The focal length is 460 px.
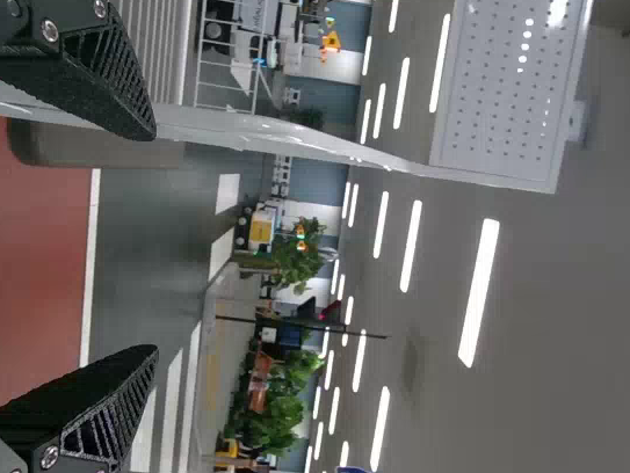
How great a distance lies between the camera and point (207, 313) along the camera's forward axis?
6207 mm

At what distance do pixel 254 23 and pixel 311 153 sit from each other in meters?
4.156

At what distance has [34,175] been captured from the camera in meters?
1.960

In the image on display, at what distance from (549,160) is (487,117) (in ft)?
0.363

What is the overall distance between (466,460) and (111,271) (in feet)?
10.222

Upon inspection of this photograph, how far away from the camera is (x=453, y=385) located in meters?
4.152

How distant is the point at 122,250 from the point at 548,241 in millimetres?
2776

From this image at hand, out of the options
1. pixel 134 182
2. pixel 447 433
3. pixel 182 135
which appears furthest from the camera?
pixel 447 433

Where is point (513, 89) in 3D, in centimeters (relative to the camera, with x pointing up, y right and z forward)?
(20.2, 27.2, 61.6)

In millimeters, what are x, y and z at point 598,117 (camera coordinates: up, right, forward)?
(669, 1586, 2488)

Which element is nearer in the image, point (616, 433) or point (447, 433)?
point (616, 433)

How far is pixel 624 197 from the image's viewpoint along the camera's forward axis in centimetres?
221.2

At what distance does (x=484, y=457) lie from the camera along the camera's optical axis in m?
3.403

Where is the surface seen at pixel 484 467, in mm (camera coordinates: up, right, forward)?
(-1764, 1286, 3386)

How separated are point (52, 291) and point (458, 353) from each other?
3276 mm

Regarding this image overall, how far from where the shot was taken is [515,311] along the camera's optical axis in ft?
10.418

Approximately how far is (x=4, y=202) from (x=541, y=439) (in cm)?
304.8

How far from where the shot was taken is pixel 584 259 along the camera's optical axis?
8.142ft

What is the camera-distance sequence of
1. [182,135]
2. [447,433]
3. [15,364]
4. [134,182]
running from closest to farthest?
[182,135] → [15,364] → [134,182] → [447,433]

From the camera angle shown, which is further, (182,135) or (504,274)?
(504,274)

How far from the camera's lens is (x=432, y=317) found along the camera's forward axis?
4.962 metres

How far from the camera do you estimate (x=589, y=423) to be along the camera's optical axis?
2.292m

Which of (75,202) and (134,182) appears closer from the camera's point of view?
(75,202)
